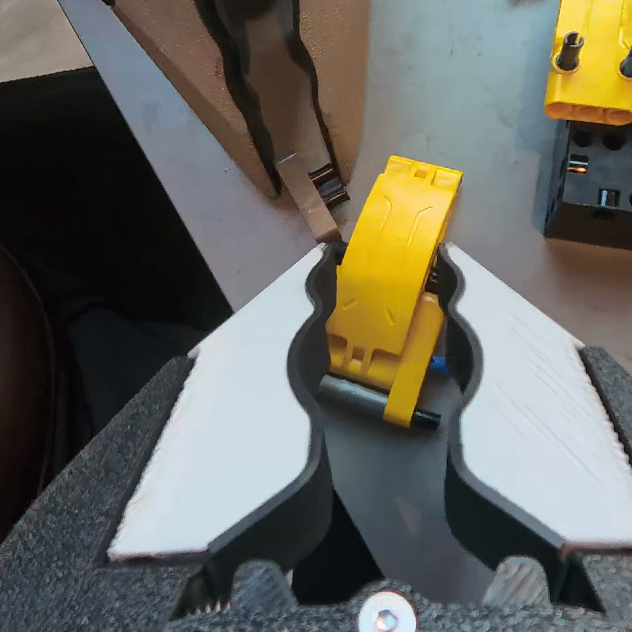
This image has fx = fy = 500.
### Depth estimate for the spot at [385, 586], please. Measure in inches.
Roughly 5.2 inches.

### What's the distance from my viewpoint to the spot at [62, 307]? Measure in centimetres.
Roughly 32.4 centimetres.

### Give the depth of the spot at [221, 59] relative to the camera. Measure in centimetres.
Roughly 13.9 centimetres.

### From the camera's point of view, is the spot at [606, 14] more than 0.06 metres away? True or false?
True.

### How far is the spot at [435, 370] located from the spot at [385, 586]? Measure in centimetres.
Roughly 5.9 centimetres.

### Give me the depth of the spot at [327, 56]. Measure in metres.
Roughly 0.136 metres.

